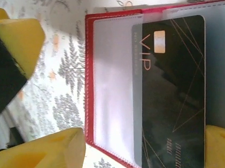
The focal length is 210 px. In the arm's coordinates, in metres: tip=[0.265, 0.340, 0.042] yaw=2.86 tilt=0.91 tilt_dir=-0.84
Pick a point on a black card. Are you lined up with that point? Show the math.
Black card: pixel (173, 100)
Where the gripper would land, going straight down: (165, 127)
Error right in the image ≈ 0.005 m
Error up in the image ≈ 0.014 m
Image right, in the arm's axes = (cos(yaw), sin(yaw)) = (cos(2.86), sin(2.86)) = (-0.961, 0.278)
Image up, in the arm's axes = (-sin(yaw), cos(yaw)) = (-0.278, -0.961)
Move = error right · image right + error up · image up = 0.005 · (-0.961, 0.278) + 0.014 · (-0.278, -0.961) = (-0.009, -0.012) m
New position = tip + move = (0.265, 0.340) + (-0.009, -0.012) = (0.256, 0.328) m
Distance to move = √((-0.009)² + (-0.012)²) = 0.015 m
Lined up (within 0.02 m)? 0.015 < 0.02, so yes
